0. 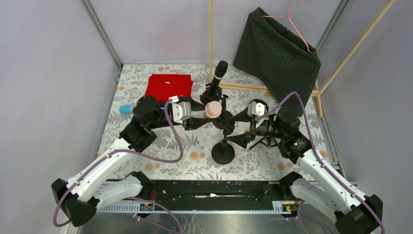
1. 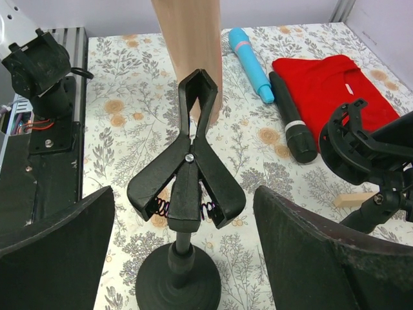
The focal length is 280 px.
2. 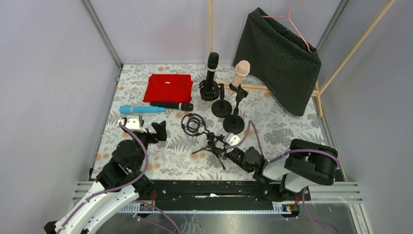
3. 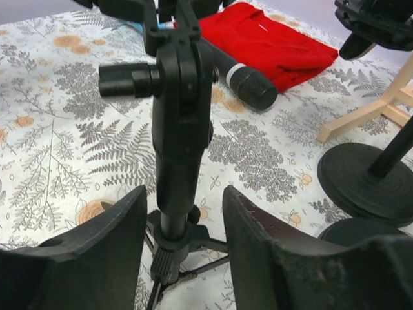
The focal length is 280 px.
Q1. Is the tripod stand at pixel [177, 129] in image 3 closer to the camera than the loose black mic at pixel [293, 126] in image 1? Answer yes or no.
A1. Yes.

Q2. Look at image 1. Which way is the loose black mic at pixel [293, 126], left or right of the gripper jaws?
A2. Right.

